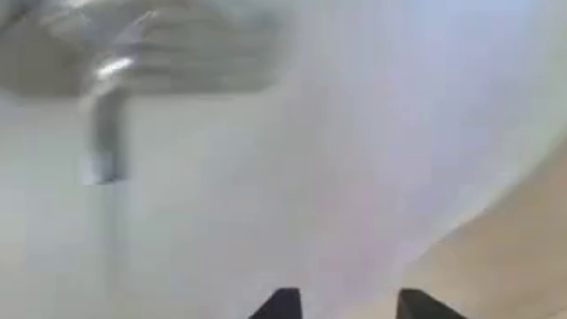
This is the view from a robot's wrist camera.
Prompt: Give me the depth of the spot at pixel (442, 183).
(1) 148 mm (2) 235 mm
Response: 2

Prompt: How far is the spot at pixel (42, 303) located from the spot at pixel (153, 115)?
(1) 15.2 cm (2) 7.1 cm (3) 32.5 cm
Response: 2

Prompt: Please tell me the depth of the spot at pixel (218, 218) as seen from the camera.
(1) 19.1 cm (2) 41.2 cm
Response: 1

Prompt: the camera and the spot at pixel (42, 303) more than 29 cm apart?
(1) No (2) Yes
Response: 1

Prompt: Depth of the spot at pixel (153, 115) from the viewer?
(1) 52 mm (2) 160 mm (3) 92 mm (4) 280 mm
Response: 2

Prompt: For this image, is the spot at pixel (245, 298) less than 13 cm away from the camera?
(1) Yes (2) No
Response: 2

